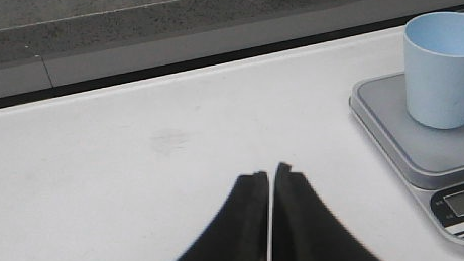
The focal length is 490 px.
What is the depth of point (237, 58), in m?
0.645
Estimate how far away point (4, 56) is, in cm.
54.7
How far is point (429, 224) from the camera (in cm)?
40.0
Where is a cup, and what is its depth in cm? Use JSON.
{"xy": [439, 55], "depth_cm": 38.4}
